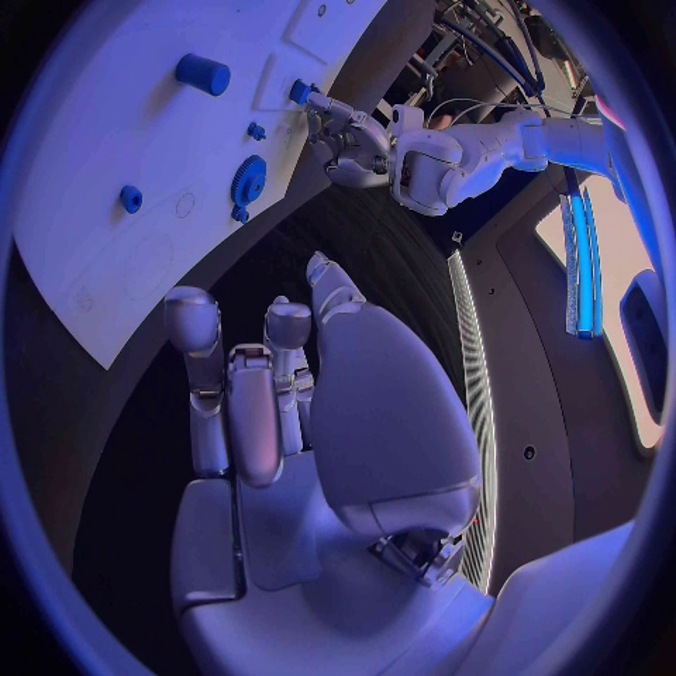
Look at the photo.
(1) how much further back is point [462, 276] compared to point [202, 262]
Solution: 7.1 feet
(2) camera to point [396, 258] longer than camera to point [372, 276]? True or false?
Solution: true
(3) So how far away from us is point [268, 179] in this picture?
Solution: 0.8 feet
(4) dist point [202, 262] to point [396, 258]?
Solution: 4.7 feet
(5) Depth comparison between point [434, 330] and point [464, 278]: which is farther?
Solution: point [464, 278]
